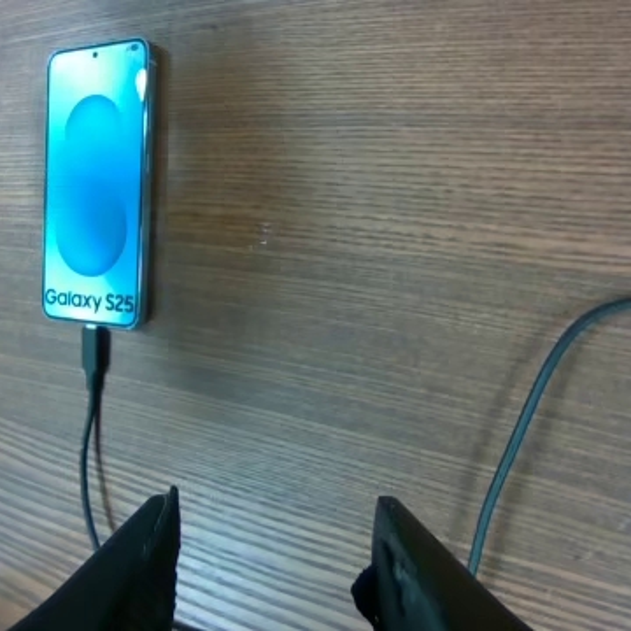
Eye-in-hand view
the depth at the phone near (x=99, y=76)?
29.3 cm.
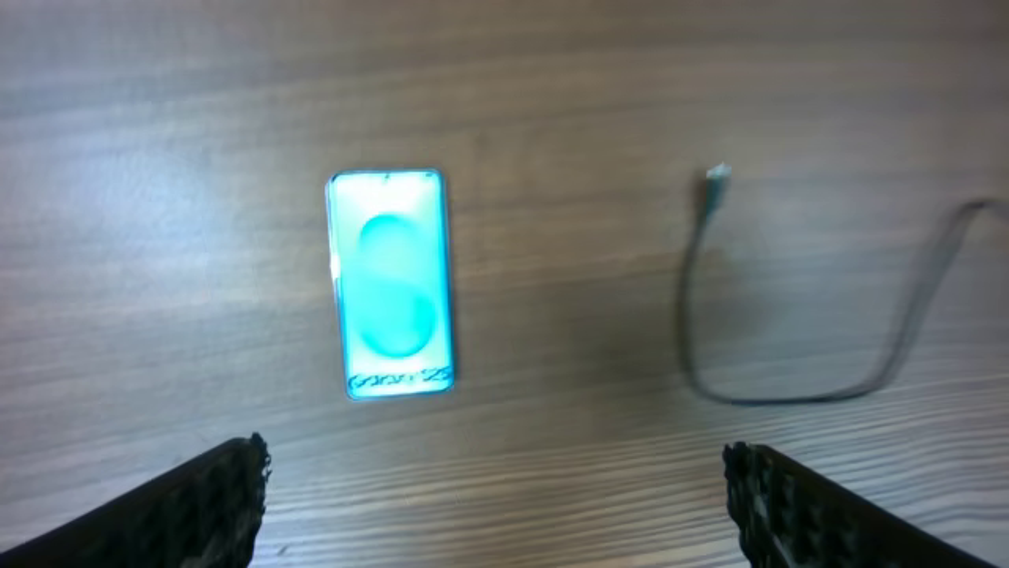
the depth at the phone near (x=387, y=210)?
32.2 cm.
